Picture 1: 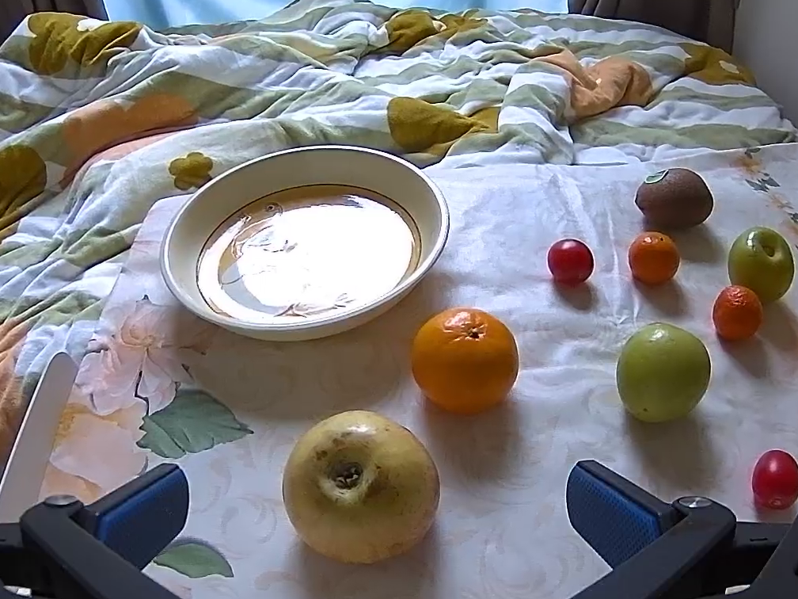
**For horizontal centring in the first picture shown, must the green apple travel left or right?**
left

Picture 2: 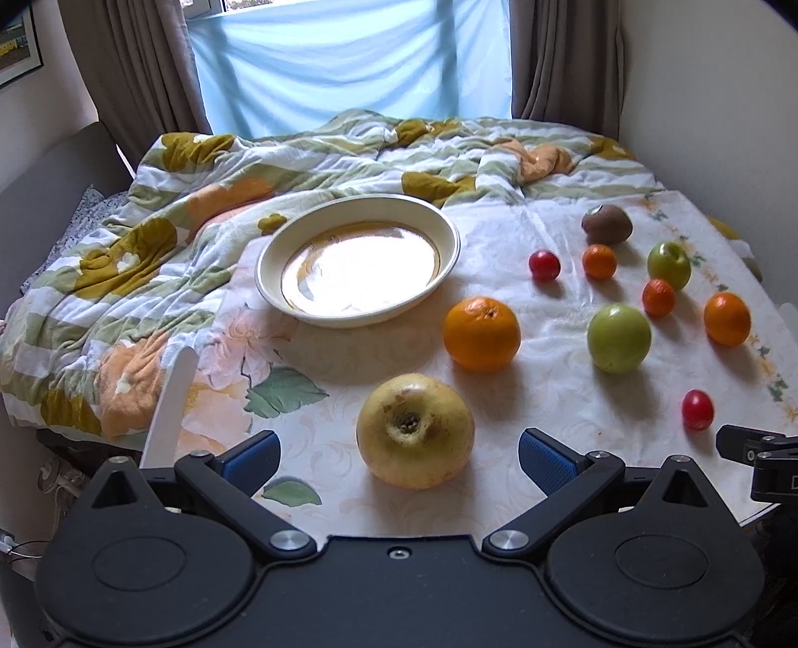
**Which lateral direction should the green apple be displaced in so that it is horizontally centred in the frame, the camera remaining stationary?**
left

